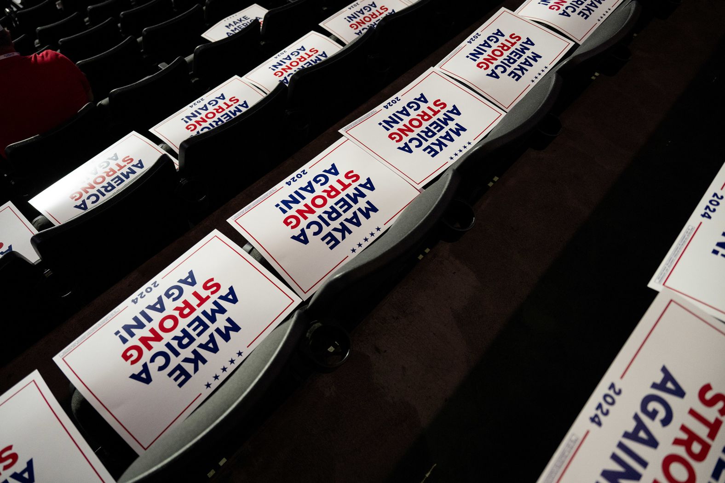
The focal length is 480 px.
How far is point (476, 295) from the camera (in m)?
1.579
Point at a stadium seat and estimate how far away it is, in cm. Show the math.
Position in the image: (122, 219)
Endpoints: (54, 276), (177, 184)
Span in the image = √((177 − 54)² + (276 − 184)²) = 154 px
True span ≈ 44.8 cm
Depth = focal length × true span / span in the image = 480 × 44.8 / 154 = 139.6 cm
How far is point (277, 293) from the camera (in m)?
1.231
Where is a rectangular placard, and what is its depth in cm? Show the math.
Position in the image: (177, 339)
Endpoints: (94, 406), (261, 267)
Span in the image = √((261 − 94)² + (406 − 267)²) = 217 px
True span ≈ 53.4 cm
Depth = focal length × true span / span in the image = 480 × 53.4 / 217 = 118.1 cm
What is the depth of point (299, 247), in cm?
131.0
